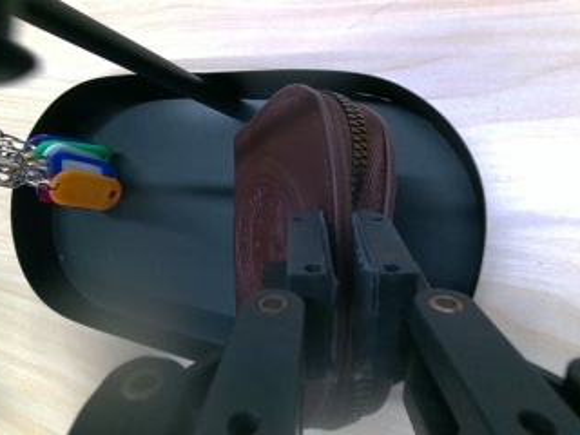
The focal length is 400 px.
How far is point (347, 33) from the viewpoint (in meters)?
0.213

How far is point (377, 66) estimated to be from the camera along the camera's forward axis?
0.205 meters

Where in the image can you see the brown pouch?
(298, 182)

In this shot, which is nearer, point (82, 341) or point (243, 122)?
point (243, 122)

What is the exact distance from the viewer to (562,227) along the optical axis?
0.167m

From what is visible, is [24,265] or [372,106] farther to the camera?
[24,265]

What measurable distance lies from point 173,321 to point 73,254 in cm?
10.0

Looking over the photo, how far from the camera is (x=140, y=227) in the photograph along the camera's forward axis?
0.859 feet

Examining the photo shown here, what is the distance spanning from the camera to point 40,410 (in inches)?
11.35

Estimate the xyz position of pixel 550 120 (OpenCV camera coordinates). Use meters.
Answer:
(0.116, -0.043, 0.172)

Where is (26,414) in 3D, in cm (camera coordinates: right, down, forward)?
(-19.5, 14.5, 29.4)

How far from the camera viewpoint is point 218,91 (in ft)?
0.715

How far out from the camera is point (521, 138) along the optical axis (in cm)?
17.6

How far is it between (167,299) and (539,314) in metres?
0.203

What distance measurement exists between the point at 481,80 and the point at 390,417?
0.168m

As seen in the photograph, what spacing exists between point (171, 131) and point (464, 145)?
177 mm

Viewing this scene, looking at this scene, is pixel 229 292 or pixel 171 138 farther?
pixel 171 138

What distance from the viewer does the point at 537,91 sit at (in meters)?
0.174
